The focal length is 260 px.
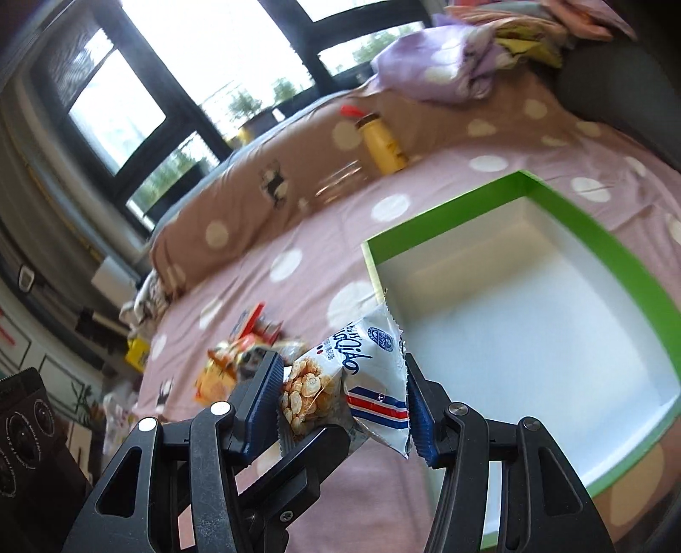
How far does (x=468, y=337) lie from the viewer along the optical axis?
21.3 centimetres

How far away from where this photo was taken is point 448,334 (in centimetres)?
22.7

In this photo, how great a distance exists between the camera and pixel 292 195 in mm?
567

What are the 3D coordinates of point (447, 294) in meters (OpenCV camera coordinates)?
(0.112, 0.003, 0.255)

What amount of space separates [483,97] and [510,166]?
0.761ft

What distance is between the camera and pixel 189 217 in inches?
23.21

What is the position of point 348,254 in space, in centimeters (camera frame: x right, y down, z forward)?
(1.5, -5.3, 38.1)

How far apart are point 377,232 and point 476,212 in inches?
6.42

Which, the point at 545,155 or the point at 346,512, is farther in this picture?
the point at 545,155

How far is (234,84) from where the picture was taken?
2.895 feet

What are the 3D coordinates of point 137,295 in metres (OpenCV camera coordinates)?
(-0.639, 0.012, 0.654)

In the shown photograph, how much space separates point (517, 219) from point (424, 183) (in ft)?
0.63

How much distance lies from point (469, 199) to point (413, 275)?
10.8 cm

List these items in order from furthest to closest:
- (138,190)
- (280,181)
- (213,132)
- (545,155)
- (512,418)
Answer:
(138,190) > (213,132) > (280,181) > (545,155) > (512,418)

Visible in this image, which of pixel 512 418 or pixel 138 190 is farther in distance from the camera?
pixel 138 190

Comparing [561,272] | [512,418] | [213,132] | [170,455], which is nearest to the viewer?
[170,455]

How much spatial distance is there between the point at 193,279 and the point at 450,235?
2.172 feet

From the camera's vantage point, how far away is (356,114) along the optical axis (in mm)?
469

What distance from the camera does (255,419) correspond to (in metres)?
0.07

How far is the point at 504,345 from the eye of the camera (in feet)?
0.62

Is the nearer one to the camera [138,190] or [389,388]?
[389,388]

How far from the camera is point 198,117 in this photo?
34.04 inches

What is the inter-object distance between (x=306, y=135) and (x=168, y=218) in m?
0.45
